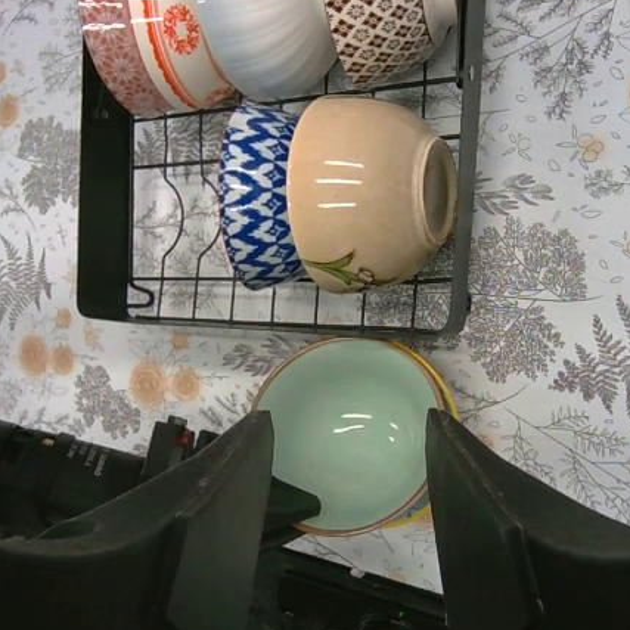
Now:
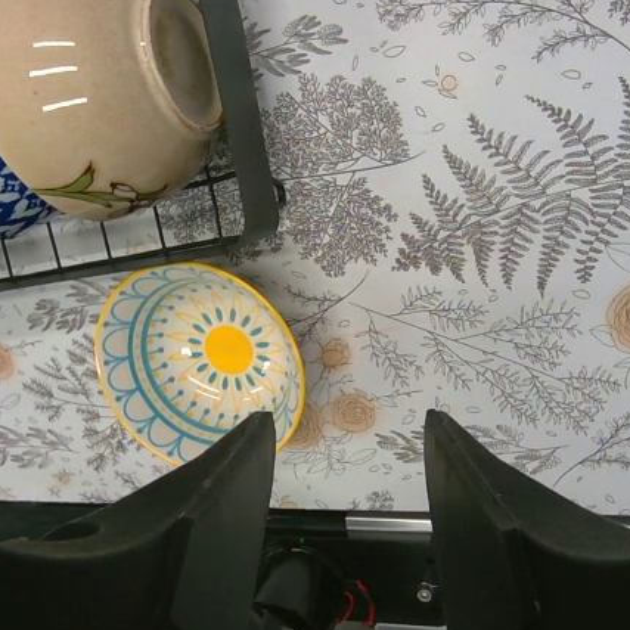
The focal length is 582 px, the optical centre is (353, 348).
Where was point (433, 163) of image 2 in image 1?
[605, 307]
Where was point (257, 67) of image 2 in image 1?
[475, 203]
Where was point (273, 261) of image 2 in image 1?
[446, 357]
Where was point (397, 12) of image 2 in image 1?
[601, 185]
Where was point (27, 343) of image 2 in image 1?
[216, 376]
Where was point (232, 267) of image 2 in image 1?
[409, 354]
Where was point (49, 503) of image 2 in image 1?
hidden
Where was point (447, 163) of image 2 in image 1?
[618, 309]
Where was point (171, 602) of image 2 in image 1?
on the gripper
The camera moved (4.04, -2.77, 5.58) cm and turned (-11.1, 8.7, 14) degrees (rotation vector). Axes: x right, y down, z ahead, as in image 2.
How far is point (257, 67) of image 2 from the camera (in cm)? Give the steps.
Same point in image 1: (475, 203)
Lens distortion: small
Without the rotation = (475, 203) rotated by (11.1, -8.7, -14) degrees = (336, 63)
Shift in x = 336 - 257 = 79 px
Pixels from centre = 336 - 353 = -17 px
Depth = (focal length * move right - pixels from centre * move ahead) / shift = (582 * 4.04 - (-17) * 5.58) / 79 = (2351.28 - (-94.86)) / 79 = 2446.14 / 79 = 31.0 cm
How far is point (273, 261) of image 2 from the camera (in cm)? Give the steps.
Same point in image 1: (446, 357)
Lens distortion: small
Without the rotation = (446, 357) rotated by (11.1, -8.7, -14) degrees = (344, 232)
Shift in x = 344 - 273 = 71 px
Pixels from centre = 344 - 353 = -9 px
Depth = (focal length * move right - pixels from centre * move ahead) / shift = (582 * 4.04 - (-9) * 5.58) / 71 = (2351.28 - (-50.22)) / 71 = 2401.5 / 71 = 33.8 cm
